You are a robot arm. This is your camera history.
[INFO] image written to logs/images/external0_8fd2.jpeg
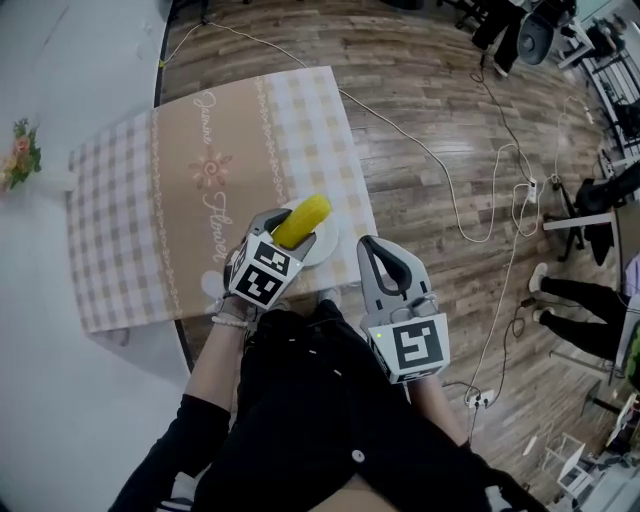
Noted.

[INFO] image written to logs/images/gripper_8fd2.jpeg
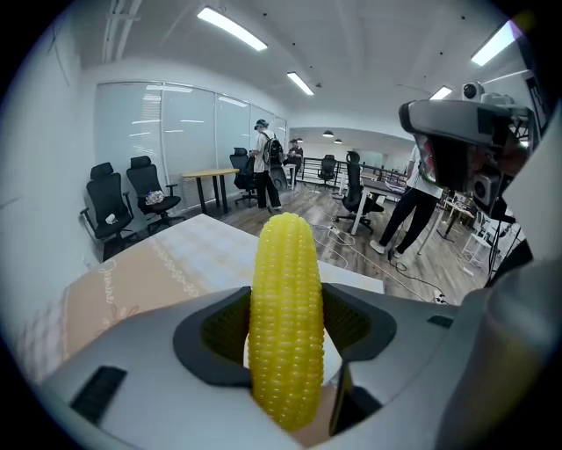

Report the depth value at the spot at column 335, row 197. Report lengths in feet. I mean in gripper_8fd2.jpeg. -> 12.0 ft.
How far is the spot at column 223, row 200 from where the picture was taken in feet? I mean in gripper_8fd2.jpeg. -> 7.3 ft.
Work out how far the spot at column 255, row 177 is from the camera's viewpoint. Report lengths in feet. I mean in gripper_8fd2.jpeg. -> 7.6 ft.
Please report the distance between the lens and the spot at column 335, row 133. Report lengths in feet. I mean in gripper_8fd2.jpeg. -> 14.2 ft.
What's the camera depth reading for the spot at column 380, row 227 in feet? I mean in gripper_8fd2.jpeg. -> 7.0 ft.
